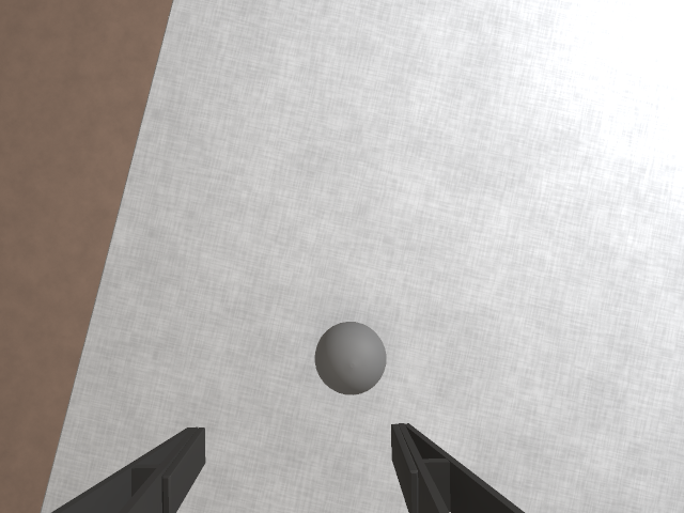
Operator: Compute the norm of the vector from the ball seen at (x=351, y=358) to pixel (x=39, y=405).
1. 35 inches 2. 51 inches
Robot: 2
Operator: What depth does the camera see the ball seen at (x=351, y=358) at?
1. 28 inches 2. 15 inches
Robot: 2
Operator: what is distance of pixel (x=254, y=469) to the camera
1. 17 inches 2. 28 inches
Robot: 1
Operator: Estimate the camera's range to pixel (x=242, y=9).
1. 9 inches 2. 66 inches 3. 18 inches 4. 34 inches
Robot: 3
Operator: Looking at this photo, what's the depth of pixel (x=622, y=56)?
1. 34 inches 2. 18 inches
Robot: 2
Operator: What's the camera's distance to pixel (x=133, y=341)?
1. 11 inches 2. 17 inches 3. 26 inches
Robot: 2
Operator: Straight-line distance, pixel (x=242, y=9) to pixel (x=570, y=292)?
1. 43 inches 2. 67 inches 3. 28 inches 4. 18 inches
Robot: 4
